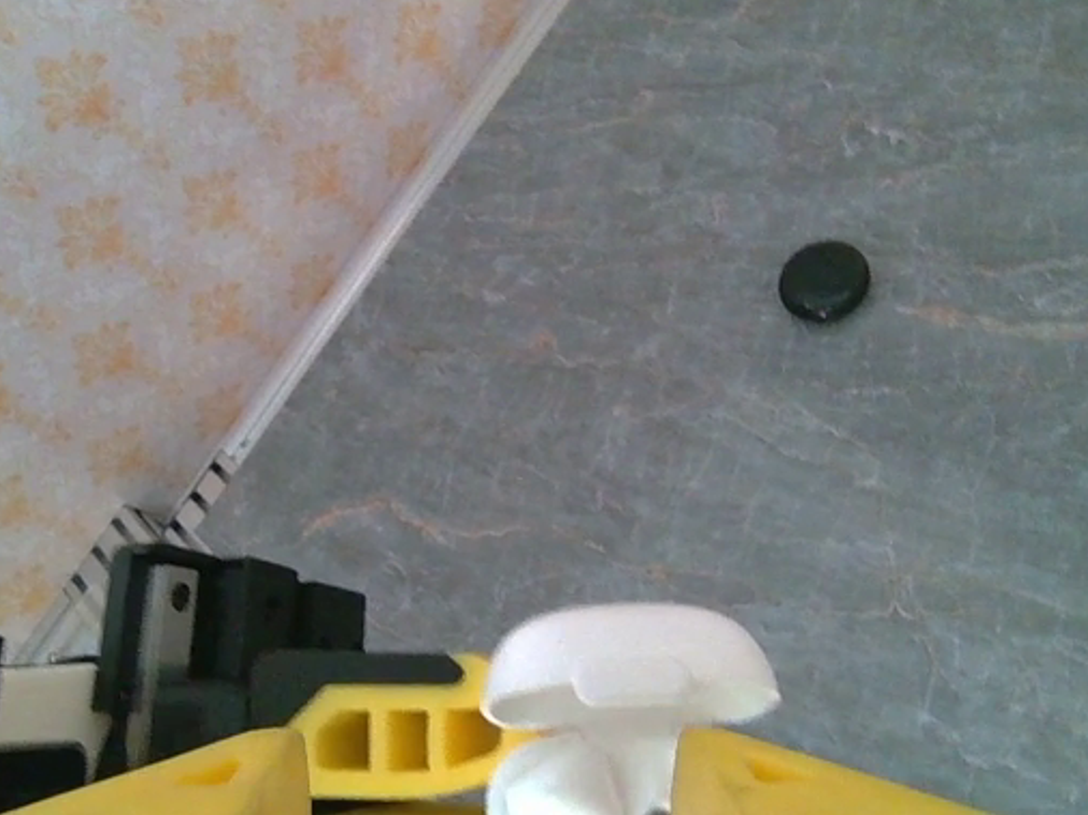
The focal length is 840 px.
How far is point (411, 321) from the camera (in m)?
0.635
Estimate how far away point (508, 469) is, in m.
0.551
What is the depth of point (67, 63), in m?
0.529
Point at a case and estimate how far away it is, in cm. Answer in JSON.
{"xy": [598, 813], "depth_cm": 12.5}
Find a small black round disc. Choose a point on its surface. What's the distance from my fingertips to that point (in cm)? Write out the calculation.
Where the fingertips would meet: at (491, 767), depth ≈ 9.3 cm
Small black round disc: at (824, 282), depth ≈ 47.3 cm
Ahead = object depth − fingertip depth = 47.3 − 9.3 = 38.0 cm
Right of the fingertips ≈ 19.0 cm
Down from the fingertips ≈ -13.0 cm
Distance = √(ahead² + right² + down²) = √(38.0² + 19.0² + (-13.0)²) = 44.4 cm
